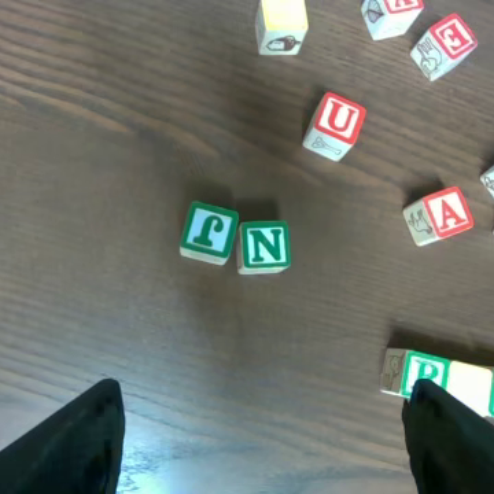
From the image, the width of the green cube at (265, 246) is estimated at 3.1 cm.
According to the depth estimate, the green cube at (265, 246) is 27.2 cm from the camera.
